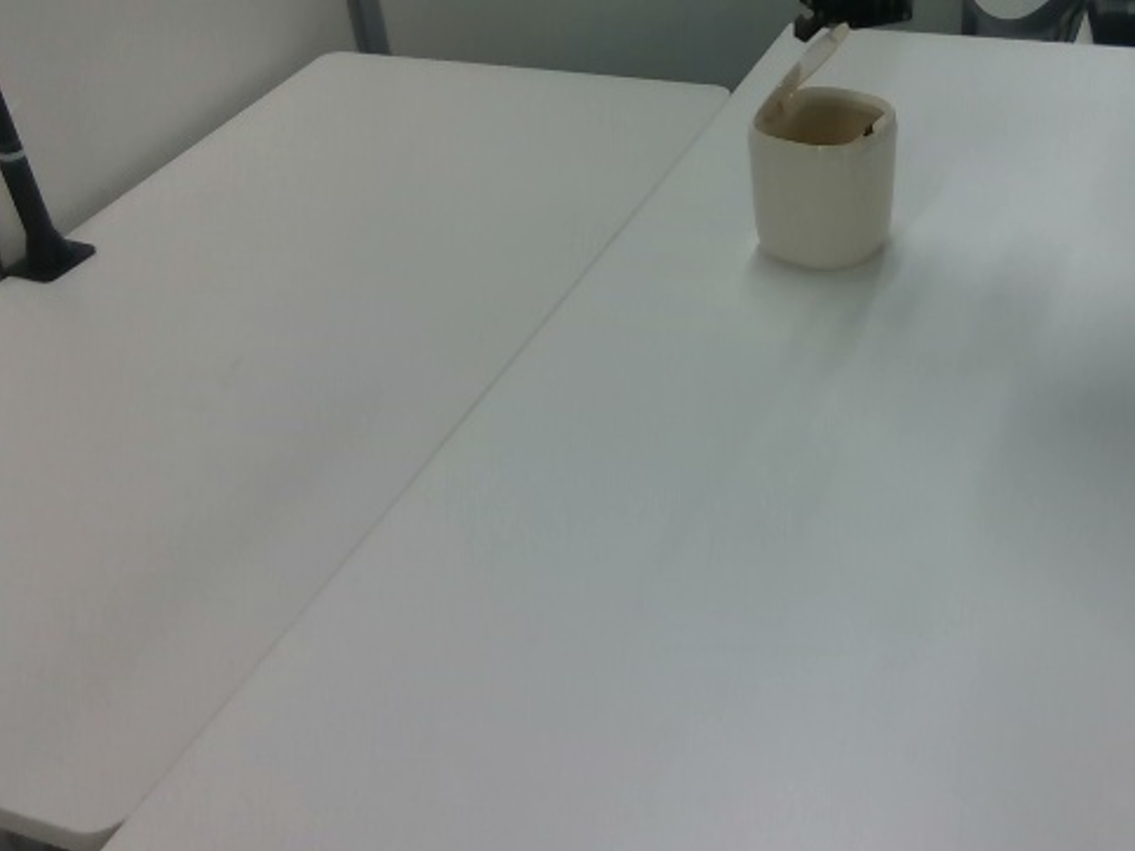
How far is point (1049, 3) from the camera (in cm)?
103.6
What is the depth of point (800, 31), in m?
1.318
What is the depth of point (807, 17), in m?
1.306
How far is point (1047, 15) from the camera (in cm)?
104.7
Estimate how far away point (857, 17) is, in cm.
129.4
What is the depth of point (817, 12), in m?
1.291
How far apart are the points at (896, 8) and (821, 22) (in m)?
0.069
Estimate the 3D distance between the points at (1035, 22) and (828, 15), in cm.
28.4
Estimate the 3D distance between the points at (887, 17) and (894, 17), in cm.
0.6
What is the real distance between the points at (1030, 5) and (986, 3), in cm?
3.5
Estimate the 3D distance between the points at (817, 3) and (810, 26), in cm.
3.0
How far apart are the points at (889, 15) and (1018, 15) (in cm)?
25.4
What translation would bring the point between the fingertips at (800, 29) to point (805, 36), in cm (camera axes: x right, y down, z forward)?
0.4, 0.9, -0.9
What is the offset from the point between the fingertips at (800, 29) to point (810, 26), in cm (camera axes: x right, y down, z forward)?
0.7, 0.4, -2.1
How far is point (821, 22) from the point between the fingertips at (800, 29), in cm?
3.3
